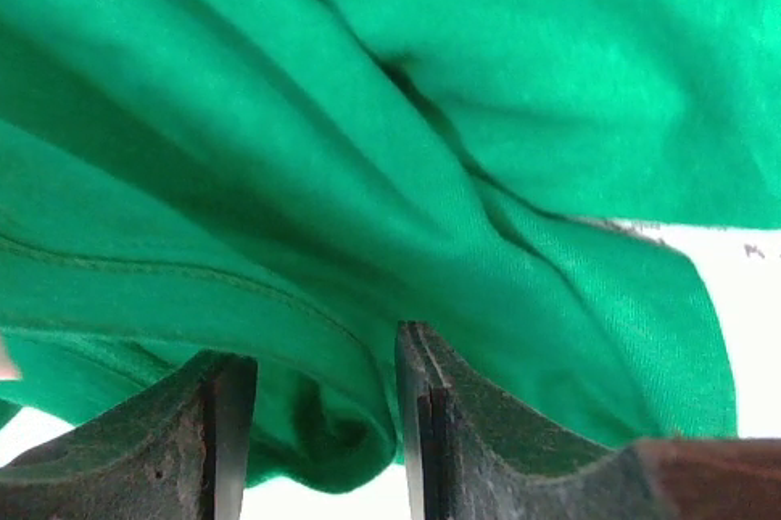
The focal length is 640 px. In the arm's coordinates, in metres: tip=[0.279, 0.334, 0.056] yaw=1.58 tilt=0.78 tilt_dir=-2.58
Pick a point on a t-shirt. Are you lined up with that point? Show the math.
T-shirt: at (268, 111)
Spot straight below the gripper: (342, 319)
Error right in the picture ≈ -0.013 m
Error up in the picture ≈ 0.049 m
Picture right, in the arm's axes = (cos(yaw), sin(yaw)) = (cos(1.58), sin(1.58)) = (-0.009, 1.000)
Picture up, in the arm's axes = (-sin(yaw), cos(yaw)) = (-1.000, -0.009)
Move = error right × picture right + error up × picture up = -0.013 × (-0.009, 1.000) + 0.049 × (-1.000, -0.009) = (-0.049, -0.013) m
Target = tip + move = (0.279, 0.334) + (-0.049, -0.013) = (0.230, 0.321) m
Distance to move = √((-0.049)² + (-0.013)²) = 0.051 m
Lined up (within 0.02 m)? 0.051 ≥ 0.02, so no
